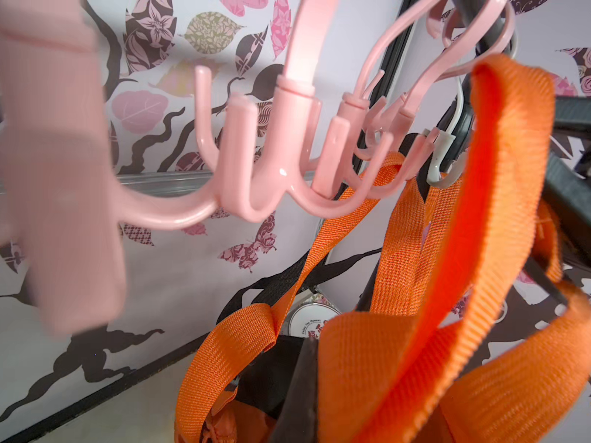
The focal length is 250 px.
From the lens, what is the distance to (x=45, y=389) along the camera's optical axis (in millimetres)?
481

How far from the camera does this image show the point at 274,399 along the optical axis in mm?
204

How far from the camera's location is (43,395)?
0.48 m

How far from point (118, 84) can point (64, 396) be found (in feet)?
1.76

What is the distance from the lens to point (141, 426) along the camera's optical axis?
50.1cm

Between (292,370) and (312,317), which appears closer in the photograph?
(292,370)

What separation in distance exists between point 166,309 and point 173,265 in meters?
0.11

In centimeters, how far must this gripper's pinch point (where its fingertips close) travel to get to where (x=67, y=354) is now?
58.3

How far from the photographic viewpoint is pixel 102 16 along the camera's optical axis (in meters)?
0.28

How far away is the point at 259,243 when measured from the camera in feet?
2.26

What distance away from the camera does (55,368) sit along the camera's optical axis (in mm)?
479

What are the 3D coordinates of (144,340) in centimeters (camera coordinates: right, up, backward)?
(-32.3, -24.1, -57.9)

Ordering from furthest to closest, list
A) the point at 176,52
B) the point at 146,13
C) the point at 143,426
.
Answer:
the point at 143,426 > the point at 176,52 > the point at 146,13

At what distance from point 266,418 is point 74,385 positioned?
1.677 ft

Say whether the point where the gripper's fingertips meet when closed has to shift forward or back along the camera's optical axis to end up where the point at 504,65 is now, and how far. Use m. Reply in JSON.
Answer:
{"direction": "back", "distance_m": 0.040}

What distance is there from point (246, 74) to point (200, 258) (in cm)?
36.9

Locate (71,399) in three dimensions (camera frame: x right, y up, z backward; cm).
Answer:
(-41.6, -31.2, -51.7)

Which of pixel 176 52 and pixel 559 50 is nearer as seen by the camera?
pixel 176 52

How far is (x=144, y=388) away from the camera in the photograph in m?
0.55

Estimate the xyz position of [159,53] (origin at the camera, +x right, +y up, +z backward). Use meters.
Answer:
(-0.170, 0.200, -0.324)

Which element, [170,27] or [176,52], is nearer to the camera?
[170,27]

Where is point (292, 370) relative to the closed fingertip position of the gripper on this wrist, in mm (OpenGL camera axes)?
(-10, -63, -105)

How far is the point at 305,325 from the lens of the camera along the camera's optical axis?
75.2cm

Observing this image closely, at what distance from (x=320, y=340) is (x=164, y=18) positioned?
0.38 meters

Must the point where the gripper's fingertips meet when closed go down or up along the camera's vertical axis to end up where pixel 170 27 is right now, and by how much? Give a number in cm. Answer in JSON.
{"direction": "up", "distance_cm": 27.3}

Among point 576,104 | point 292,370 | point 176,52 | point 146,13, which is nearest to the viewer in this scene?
point 576,104

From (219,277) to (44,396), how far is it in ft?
1.09
